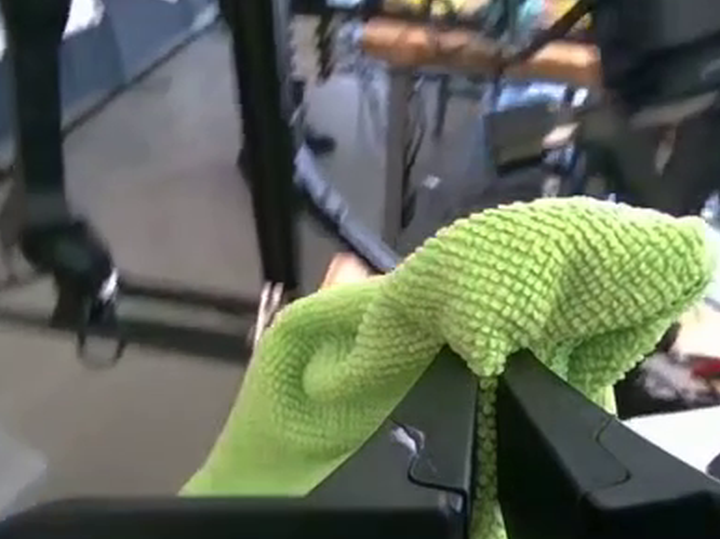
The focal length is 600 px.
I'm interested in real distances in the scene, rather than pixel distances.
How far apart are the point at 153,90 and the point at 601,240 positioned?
11.810 ft

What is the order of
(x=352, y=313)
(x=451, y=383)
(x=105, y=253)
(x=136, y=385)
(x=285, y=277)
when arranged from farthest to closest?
(x=136, y=385), (x=105, y=253), (x=285, y=277), (x=352, y=313), (x=451, y=383)

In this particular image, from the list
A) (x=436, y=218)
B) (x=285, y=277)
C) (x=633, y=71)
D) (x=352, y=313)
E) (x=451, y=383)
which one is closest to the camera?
(x=451, y=383)

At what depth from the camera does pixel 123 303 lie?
0.756 m

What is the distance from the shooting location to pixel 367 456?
0.214ft

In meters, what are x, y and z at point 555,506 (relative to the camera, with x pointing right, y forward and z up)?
(0.022, 0.066, -0.027)

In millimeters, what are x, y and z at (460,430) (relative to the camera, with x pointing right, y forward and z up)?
(12, 70, -19)

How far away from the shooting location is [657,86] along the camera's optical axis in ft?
0.845

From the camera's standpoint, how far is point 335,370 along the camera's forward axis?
0.122 m

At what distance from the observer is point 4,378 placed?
5.901ft

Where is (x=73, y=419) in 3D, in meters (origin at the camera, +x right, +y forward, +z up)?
(-0.743, 1.677, -0.393)

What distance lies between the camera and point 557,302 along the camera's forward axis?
96mm

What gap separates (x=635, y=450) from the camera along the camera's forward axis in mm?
64

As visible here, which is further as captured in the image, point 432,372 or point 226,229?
point 226,229

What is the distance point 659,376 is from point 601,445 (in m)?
0.641

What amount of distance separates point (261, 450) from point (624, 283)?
8.8 centimetres

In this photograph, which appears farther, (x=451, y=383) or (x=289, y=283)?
(x=289, y=283)

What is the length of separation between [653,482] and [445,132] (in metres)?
2.694

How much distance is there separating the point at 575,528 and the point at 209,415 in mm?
1709

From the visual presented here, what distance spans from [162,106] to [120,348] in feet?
8.947

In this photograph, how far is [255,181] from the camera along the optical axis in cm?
55.0

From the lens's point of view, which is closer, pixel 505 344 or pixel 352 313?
pixel 505 344

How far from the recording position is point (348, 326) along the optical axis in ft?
0.393
